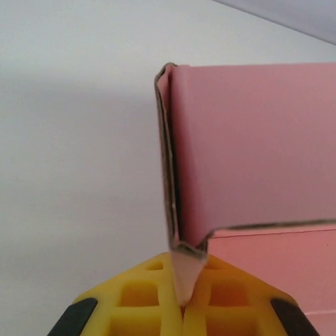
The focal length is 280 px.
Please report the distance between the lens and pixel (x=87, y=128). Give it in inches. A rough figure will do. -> Roughly 11 inches.
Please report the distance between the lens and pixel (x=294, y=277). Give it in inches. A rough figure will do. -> Roughly 4 inches.
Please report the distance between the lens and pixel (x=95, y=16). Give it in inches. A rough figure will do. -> Roughly 14 inches.
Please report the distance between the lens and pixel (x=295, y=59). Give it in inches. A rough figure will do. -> Roughly 19 inches.
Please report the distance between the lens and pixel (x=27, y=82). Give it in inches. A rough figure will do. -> Roughly 11 inches.
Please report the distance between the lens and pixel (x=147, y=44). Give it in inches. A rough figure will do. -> Roughly 14 inches.
